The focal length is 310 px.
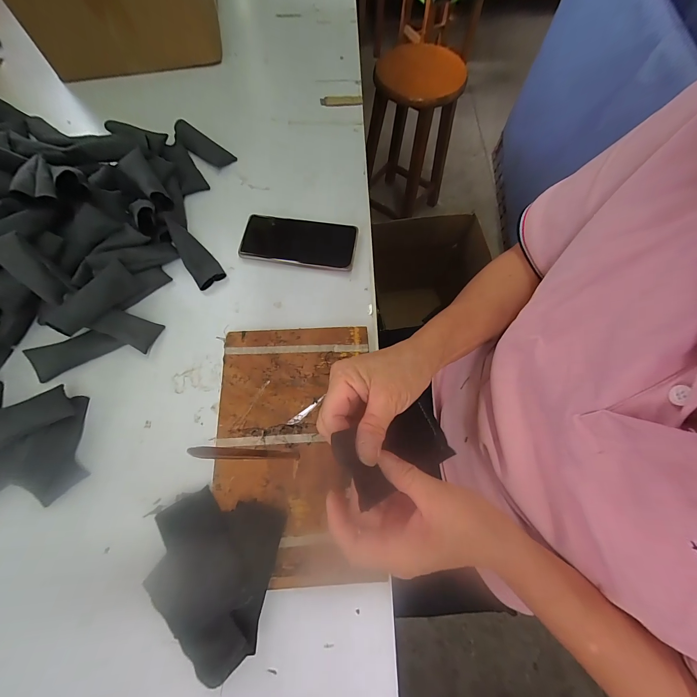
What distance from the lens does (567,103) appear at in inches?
44.20

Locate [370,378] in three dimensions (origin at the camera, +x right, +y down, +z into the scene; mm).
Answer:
(16, 23, 235)

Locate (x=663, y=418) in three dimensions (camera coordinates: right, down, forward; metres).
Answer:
(0.180, 0.040, 0.177)

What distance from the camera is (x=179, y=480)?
343 millimetres

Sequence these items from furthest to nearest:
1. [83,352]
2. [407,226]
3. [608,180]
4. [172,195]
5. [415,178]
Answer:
1. [415,178]
2. [407,226]
3. [172,195]
4. [83,352]
5. [608,180]

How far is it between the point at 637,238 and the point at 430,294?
1.090 m

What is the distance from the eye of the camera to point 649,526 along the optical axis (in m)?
0.187

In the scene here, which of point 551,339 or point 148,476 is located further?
point 148,476

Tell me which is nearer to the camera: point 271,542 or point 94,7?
point 271,542

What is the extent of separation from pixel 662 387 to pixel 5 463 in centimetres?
55.2

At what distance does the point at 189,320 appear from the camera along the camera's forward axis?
0.411m

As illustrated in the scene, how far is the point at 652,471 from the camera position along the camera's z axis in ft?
0.605

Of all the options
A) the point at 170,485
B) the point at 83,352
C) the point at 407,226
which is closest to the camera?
the point at 170,485

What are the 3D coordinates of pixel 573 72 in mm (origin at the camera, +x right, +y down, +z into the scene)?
(786, -961, 1080)

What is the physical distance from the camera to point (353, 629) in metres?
0.296

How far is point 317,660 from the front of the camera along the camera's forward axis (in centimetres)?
28.7

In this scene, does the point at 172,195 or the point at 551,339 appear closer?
the point at 551,339

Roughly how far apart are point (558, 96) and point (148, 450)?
64.64 inches

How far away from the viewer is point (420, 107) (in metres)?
0.939

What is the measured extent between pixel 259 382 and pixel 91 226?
0.284 meters

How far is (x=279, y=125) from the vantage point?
561 millimetres

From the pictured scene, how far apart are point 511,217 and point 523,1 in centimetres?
115.3

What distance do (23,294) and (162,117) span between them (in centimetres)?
47.4
